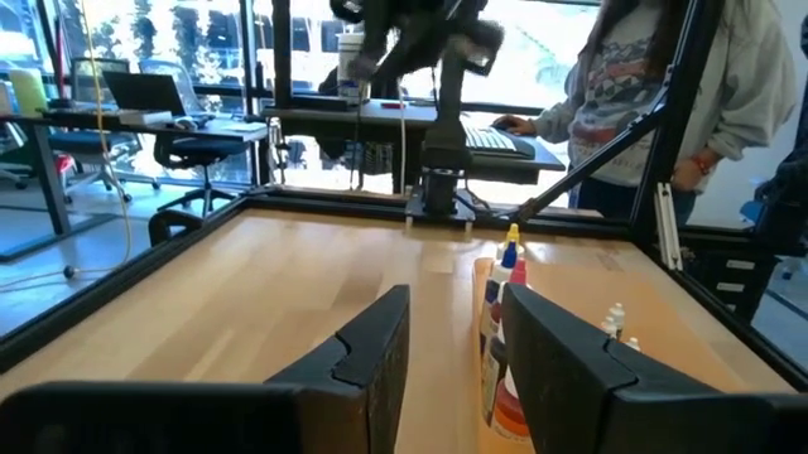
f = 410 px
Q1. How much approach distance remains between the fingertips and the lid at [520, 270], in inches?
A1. 8.7 in

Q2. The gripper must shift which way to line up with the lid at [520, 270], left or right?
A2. right

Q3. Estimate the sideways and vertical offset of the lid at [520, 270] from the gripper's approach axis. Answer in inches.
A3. 3.4 in right, 3.8 in down

